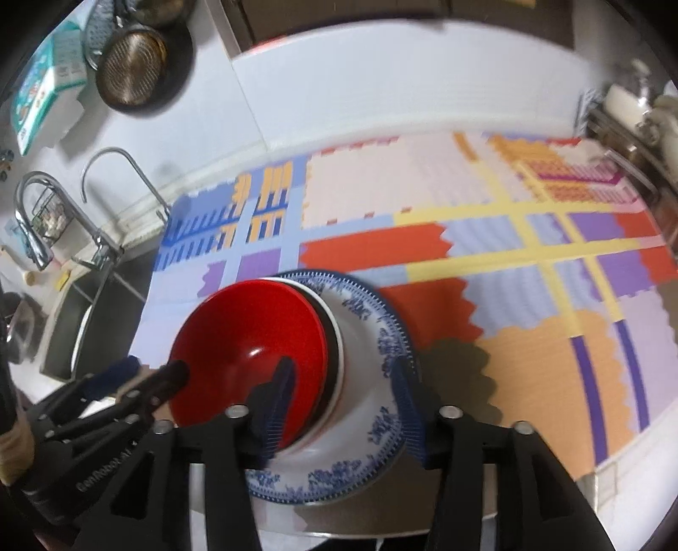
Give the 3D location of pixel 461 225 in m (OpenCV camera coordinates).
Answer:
(0.139, -0.078, 0.278)

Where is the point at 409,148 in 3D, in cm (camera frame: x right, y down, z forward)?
(11.1, -24.0, 38.0)

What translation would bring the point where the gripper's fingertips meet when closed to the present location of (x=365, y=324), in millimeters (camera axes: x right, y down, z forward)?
(17, -9, 85)

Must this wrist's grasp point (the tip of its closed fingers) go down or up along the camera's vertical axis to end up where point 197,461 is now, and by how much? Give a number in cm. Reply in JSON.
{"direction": "down", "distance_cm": 1.8}

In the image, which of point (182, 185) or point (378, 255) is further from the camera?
point (182, 185)

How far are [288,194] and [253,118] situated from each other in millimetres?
171

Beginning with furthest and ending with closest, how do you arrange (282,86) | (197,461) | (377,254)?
1. (282,86)
2. (377,254)
3. (197,461)

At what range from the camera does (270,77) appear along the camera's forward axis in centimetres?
30.7

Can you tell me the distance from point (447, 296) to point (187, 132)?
51.4 centimetres

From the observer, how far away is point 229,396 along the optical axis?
0.167 metres

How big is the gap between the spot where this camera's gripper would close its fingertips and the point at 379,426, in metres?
0.073

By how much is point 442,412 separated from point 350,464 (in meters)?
0.117

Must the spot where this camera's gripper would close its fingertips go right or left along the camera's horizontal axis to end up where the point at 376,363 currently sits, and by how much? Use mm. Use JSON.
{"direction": "right", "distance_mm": 25}

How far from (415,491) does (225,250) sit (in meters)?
0.361

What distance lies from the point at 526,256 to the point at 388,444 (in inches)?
9.40

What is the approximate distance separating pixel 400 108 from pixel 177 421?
514 mm

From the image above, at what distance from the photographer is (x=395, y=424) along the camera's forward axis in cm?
16.3

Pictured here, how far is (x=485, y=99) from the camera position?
13.09 inches

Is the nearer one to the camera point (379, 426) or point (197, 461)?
point (197, 461)

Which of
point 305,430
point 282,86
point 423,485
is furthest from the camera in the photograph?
point 282,86

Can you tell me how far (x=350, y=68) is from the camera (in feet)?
1.004

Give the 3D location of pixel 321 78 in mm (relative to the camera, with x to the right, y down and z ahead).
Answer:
(-35, -348, 319)

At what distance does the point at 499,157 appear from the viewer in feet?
1.122

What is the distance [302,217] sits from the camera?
341mm

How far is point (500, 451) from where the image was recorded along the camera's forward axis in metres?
0.061

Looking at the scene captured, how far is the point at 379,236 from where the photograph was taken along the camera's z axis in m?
0.293

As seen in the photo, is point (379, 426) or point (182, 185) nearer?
point (379, 426)
